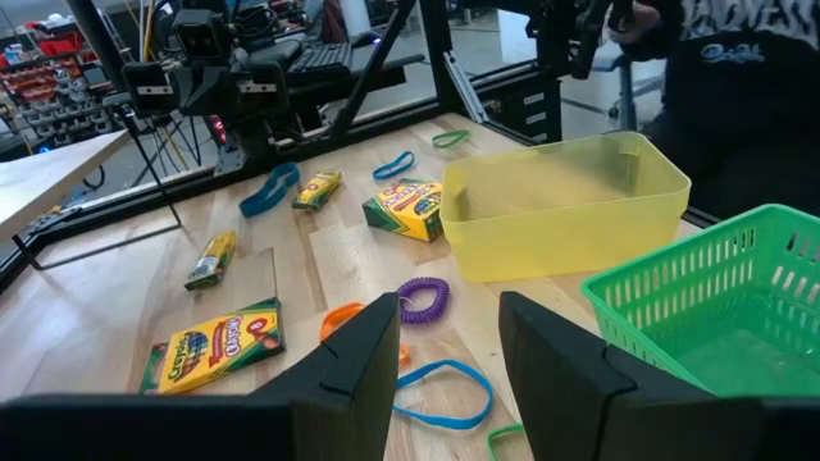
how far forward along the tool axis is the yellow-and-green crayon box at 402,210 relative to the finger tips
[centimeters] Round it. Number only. 33
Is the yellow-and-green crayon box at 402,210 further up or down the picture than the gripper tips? up
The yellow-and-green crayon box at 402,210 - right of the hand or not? no
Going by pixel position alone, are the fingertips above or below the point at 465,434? above
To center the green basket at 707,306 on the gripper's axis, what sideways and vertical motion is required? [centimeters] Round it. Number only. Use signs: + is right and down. (19, 9)
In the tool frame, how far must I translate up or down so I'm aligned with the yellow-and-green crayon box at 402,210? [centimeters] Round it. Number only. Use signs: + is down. 7
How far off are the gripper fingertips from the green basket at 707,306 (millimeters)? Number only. 255
